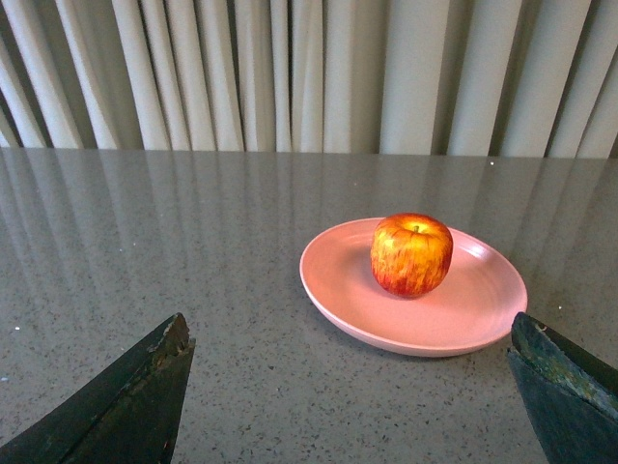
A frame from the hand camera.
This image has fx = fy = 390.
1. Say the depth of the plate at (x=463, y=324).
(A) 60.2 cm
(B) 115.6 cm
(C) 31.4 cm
(C) 31.4 cm
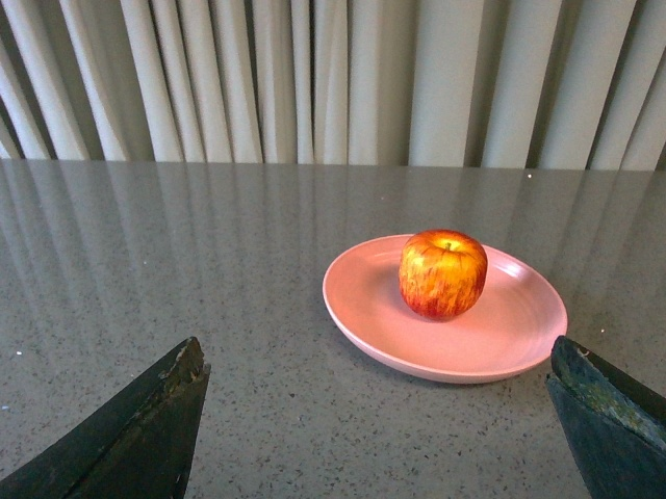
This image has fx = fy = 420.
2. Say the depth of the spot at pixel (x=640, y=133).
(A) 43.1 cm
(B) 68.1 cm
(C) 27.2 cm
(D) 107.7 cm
(B) 68.1 cm
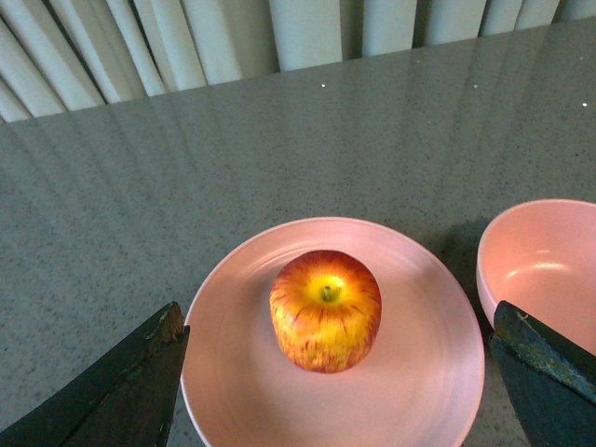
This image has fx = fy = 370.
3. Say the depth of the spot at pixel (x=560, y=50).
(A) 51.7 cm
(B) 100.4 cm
(A) 51.7 cm
